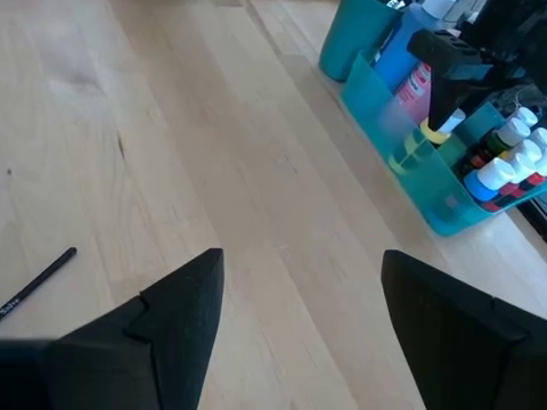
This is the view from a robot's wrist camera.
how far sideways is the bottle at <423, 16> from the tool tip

right 15.2 cm

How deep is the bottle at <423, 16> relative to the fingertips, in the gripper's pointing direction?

35.0 cm

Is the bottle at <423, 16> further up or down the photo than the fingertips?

up

